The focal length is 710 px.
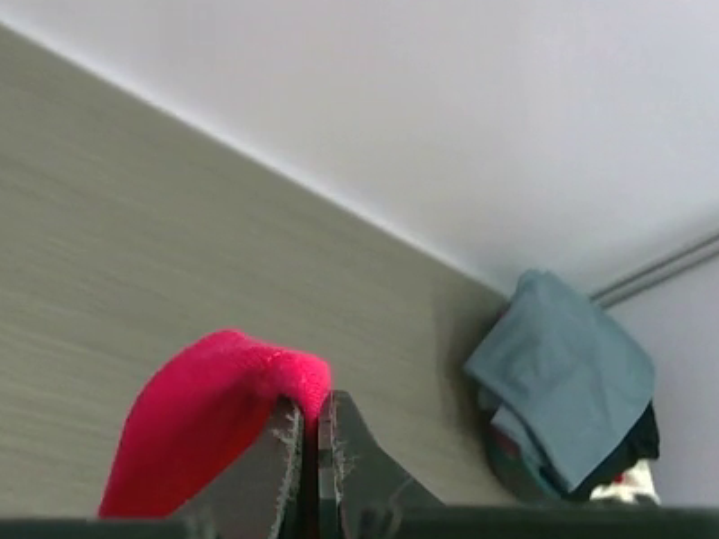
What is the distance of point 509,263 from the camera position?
42.47 inches

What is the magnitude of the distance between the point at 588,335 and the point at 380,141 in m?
0.365

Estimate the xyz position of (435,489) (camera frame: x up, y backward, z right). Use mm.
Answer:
(-258, -818, 89)

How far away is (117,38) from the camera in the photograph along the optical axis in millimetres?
741

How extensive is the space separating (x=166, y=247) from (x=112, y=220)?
6.0 centimetres

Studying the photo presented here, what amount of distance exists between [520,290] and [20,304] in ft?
2.121

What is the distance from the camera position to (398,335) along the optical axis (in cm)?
90.2

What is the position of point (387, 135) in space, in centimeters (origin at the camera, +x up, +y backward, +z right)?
(16.1, -86.4, 3.3)

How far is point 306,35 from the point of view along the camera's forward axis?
74.7cm

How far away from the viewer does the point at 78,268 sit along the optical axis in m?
0.636

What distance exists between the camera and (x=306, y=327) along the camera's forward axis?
0.799 m

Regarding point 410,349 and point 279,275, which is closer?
point 279,275

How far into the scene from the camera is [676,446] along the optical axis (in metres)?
0.969

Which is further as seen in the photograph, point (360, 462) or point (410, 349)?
point (410, 349)

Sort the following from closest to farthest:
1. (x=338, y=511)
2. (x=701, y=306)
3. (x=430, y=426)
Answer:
(x=338, y=511) → (x=430, y=426) → (x=701, y=306)

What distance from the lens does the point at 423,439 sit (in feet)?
2.767

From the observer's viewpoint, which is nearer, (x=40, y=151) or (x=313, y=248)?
(x=40, y=151)

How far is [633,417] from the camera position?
0.910 meters

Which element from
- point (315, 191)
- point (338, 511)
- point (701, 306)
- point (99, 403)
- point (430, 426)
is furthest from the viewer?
point (701, 306)

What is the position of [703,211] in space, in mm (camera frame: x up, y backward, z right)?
(80, -999, 477)

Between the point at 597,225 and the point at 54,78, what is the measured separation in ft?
2.382

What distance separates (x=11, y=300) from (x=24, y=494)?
0.536 ft

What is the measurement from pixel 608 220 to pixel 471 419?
1.125ft
